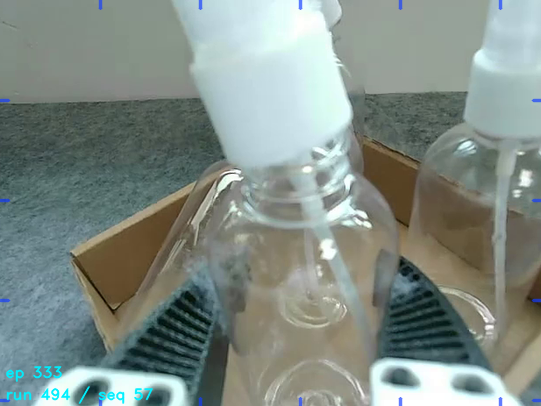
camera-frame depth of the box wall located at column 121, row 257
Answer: Roughly 7.3 inches.
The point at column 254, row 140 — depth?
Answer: Roughly 2.5 inches.
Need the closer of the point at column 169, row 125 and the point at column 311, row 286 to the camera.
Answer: The point at column 311, row 286.
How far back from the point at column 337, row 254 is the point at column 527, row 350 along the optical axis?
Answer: Roughly 1.5 inches.
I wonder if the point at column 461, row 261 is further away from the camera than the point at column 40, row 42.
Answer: No.
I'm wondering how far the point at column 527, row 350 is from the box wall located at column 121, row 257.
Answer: Roughly 6.4 inches.
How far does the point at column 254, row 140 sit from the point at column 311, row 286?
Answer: Roughly 1.4 inches.
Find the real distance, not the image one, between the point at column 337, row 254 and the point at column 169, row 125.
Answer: Roughly 11.0 inches.
